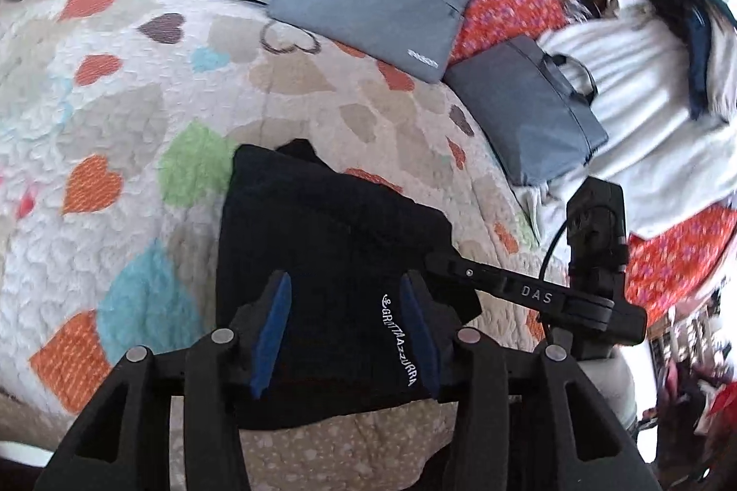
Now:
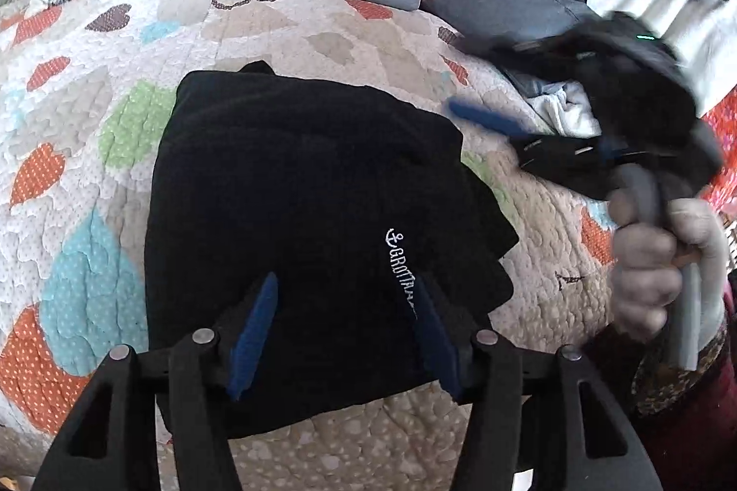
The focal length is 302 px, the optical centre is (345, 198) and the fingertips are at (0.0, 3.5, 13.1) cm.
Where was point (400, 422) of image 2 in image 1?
[363, 433]
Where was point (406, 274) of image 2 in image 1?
[394, 326]
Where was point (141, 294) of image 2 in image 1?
[197, 319]
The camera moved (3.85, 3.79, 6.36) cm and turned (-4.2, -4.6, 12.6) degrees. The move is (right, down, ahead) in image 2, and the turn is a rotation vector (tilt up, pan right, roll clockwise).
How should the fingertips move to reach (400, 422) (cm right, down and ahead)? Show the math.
In image 1: (363, 433)
Lens distortion: too large to triangulate
Estimated depth ~ 13.4 cm
Right of the camera ~ 3.1 cm
Down from the camera ~ 12.7 cm
From the fingertips = (right, down, depth) - fingertips = (3.1, 12.7, 13.4) - (0.0, 3.5, 13.1) = (3.1, 9.2, 0.3) cm
Between the fingers? no
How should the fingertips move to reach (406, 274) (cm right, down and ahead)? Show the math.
In image 1: (394, 326)
Lens distortion: too large to triangulate
Estimated depth ~ 13.6 cm
Right of the camera ~ 2.8 cm
Down from the camera ~ 3.6 cm
From the fingertips = (right, down, depth) - fingertips = (2.8, 3.6, 13.6) - (0.0, 3.5, 13.1) = (2.8, 0.1, 0.5) cm
Between the fingers? maybe
